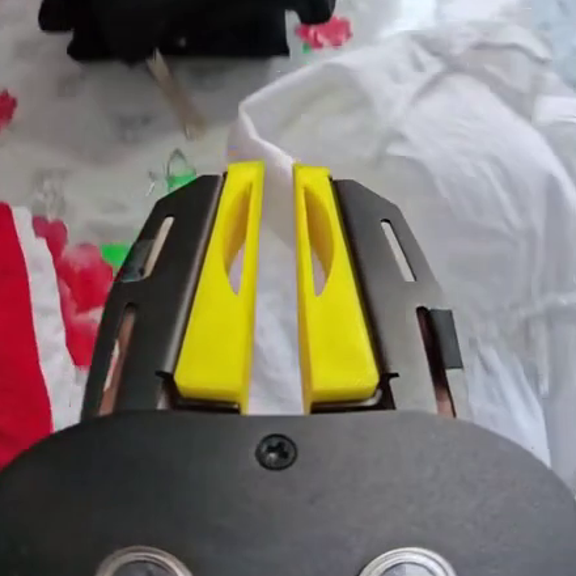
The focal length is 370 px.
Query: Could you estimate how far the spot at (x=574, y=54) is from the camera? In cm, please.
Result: It's 53.0 cm away.
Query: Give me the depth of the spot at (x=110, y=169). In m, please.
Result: Depth: 0.459 m.
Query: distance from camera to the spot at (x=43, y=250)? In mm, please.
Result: I'd say 406 mm.
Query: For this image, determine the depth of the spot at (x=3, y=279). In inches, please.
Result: Looks like 13.3 in.
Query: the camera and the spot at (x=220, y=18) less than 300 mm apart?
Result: no
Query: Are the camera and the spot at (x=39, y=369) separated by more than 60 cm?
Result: no
